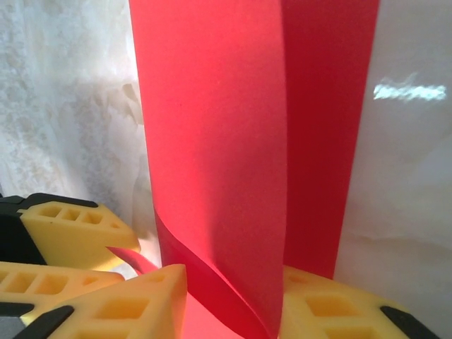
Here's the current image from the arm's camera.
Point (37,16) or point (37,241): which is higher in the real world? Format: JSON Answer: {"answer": "point (37,241)"}
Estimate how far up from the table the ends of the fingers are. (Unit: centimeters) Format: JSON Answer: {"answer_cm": 1.8}
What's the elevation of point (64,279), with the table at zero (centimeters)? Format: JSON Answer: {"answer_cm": 5.0}
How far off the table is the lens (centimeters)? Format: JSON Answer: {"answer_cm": 7.5}
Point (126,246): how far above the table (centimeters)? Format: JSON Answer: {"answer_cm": 1.8}
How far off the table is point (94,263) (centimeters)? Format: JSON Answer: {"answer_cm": 3.0}
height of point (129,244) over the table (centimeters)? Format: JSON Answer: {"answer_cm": 1.6}
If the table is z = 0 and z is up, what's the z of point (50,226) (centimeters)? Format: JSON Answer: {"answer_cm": 4.3}
